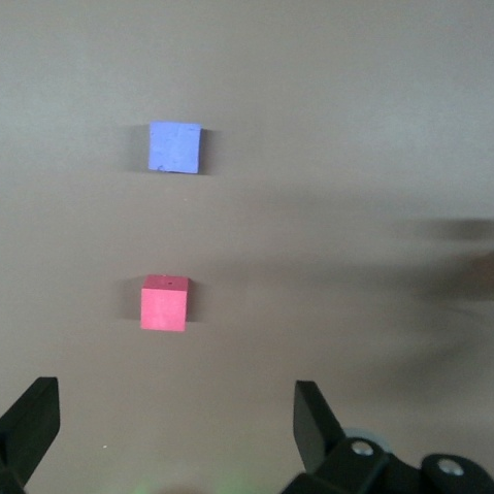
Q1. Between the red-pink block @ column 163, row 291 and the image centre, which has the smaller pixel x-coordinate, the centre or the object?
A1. the object

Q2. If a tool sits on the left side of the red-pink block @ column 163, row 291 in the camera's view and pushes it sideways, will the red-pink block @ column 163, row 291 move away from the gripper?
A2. no

